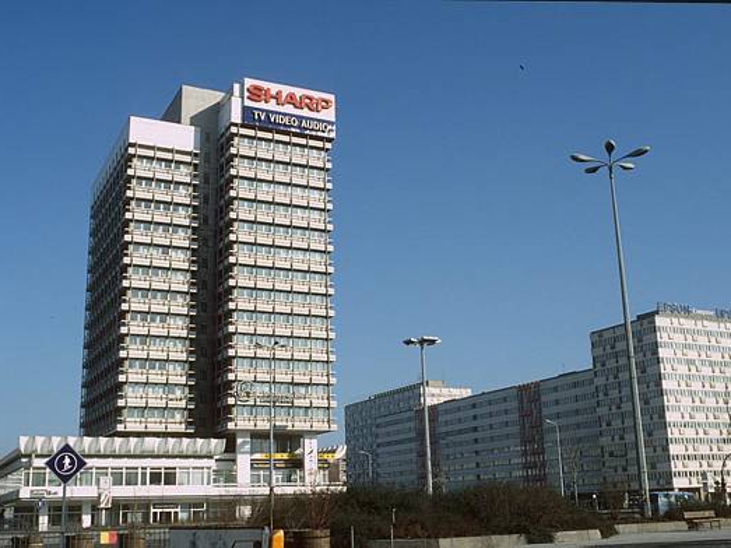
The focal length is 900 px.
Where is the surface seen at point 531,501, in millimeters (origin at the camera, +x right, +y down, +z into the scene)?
(6099, 8326, 32914)

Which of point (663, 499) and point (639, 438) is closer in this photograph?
point (639, 438)

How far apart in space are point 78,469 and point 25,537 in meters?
23.0

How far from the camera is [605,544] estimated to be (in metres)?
26.7

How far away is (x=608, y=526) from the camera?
33.4 meters

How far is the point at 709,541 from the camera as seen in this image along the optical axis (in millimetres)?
23871

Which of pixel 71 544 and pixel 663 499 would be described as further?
pixel 663 499

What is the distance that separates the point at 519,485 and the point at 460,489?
2.45 metres

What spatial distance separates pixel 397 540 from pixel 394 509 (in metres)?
1.12

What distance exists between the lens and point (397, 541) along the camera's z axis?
2734 cm

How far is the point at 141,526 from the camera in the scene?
1538 inches

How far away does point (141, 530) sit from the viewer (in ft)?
116

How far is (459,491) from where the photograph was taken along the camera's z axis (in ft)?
112

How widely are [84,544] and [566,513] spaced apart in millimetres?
17353

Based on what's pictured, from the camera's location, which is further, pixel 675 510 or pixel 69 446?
pixel 675 510

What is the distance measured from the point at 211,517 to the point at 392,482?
1422 centimetres

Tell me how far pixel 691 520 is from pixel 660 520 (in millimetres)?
1433

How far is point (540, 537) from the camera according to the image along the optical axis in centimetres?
3098

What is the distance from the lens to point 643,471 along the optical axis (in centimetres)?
3374

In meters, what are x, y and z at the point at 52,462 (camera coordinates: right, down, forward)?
(-5.99, 3.60, 17.21)

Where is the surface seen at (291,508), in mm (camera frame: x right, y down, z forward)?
(-2442, 7720, 29635)

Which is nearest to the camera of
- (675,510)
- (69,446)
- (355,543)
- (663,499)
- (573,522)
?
(69,446)

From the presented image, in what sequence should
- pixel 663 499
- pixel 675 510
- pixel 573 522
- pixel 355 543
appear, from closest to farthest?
pixel 355 543 < pixel 573 522 < pixel 675 510 < pixel 663 499
